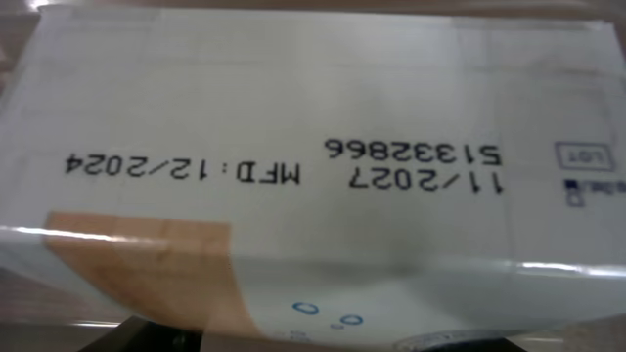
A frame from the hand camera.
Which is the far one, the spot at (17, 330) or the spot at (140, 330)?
the spot at (17, 330)
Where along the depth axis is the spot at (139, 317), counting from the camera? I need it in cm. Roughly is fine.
7 cm
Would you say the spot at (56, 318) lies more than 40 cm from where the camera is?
no
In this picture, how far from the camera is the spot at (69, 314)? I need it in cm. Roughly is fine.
17 cm
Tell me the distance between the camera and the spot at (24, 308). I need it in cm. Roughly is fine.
17 cm
